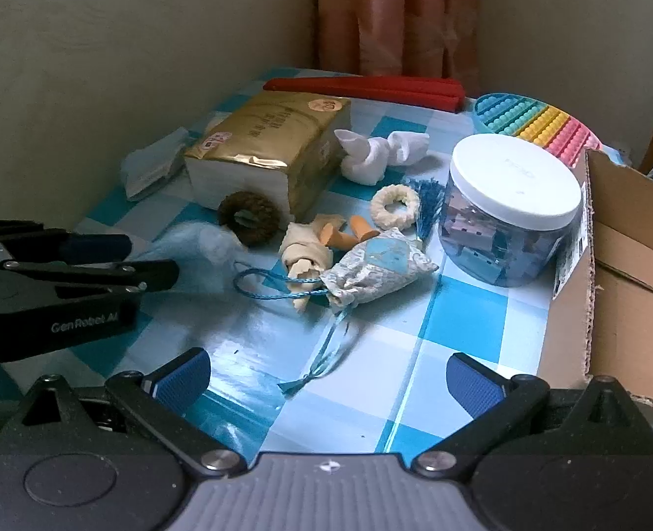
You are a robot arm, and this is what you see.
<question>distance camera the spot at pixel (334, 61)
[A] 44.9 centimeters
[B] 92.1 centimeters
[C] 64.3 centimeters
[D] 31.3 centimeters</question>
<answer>C</answer>
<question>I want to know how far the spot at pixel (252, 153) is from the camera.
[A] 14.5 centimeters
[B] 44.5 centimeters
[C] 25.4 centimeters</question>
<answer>C</answer>
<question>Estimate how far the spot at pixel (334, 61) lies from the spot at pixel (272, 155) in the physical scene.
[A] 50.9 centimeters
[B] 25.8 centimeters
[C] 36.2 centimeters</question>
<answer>A</answer>
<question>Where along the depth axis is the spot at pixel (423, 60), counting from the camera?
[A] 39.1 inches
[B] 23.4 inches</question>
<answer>B</answer>
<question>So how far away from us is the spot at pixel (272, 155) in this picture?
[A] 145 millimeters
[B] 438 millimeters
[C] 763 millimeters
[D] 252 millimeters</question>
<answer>D</answer>
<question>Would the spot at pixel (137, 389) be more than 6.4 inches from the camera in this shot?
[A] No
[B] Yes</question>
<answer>A</answer>
